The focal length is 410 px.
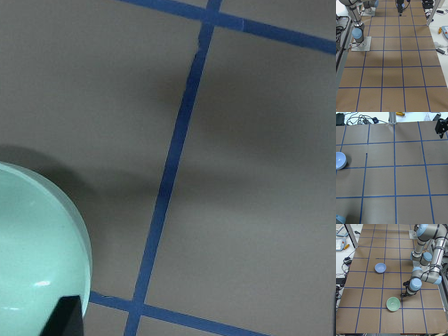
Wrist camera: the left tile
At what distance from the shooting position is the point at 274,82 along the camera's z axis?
0.30m

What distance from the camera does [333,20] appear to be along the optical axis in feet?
0.96

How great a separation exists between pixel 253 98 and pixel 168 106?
6.3 cm

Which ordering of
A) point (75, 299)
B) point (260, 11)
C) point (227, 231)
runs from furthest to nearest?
point (227, 231) → point (260, 11) → point (75, 299)

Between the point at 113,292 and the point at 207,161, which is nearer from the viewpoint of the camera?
the point at 207,161

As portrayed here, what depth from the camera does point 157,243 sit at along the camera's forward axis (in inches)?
12.78

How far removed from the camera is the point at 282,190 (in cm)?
31.2

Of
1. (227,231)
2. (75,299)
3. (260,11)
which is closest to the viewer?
(75,299)

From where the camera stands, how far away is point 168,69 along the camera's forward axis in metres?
0.30

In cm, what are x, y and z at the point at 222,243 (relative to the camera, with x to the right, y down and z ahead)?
(4.2, 5.8, 32.1)

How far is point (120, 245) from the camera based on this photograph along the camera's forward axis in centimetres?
32.6

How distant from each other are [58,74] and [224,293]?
0.21m

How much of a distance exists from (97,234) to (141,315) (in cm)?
7.5

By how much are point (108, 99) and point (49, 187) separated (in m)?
0.08

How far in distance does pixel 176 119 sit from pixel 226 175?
0.06m

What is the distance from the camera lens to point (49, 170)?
1.052 ft

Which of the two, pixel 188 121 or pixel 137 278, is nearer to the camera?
pixel 188 121

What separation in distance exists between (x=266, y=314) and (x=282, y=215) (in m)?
0.08

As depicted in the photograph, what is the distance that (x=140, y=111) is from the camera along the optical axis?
309 millimetres

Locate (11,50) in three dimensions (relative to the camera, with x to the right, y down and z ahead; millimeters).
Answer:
(-117, -88, 308)

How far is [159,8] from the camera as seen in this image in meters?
0.30

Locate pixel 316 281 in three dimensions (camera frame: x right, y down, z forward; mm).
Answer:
(116, 88, 321)
